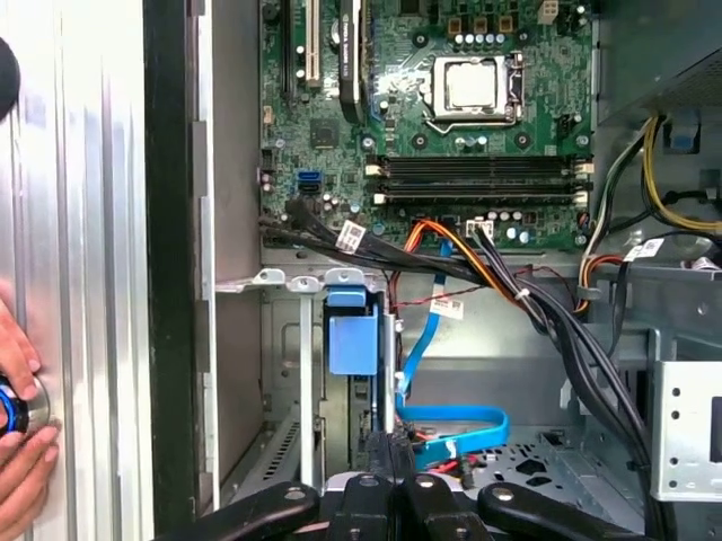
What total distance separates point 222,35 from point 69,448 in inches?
13.97

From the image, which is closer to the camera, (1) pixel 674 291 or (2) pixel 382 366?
(2) pixel 382 366

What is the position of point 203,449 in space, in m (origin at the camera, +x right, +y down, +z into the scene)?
(-0.068, 0.076, 0.195)

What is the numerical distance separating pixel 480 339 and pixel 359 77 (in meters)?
0.213

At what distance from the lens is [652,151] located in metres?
0.329

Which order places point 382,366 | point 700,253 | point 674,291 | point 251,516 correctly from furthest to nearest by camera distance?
point 700,253, point 674,291, point 382,366, point 251,516

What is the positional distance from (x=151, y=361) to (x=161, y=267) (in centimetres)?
4.0

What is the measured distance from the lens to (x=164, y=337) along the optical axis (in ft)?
0.612

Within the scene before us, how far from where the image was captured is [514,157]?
32.1 centimetres

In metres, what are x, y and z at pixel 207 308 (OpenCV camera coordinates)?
(-0.065, 0.014, 0.192)

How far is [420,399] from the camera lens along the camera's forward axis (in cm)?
35.9

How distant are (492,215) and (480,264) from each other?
2.24 inches

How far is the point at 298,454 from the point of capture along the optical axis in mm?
284

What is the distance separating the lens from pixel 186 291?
0.185m

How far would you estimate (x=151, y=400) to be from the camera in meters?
0.189

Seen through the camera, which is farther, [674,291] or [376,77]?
[376,77]

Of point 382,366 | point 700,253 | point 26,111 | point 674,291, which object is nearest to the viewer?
point 382,366

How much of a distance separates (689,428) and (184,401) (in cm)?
21.4

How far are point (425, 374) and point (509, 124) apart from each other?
200 millimetres

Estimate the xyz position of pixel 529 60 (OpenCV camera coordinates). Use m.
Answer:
(0.124, -0.158, 0.323)

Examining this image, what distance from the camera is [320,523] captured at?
0.327 ft

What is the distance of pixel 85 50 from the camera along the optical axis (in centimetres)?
36.2
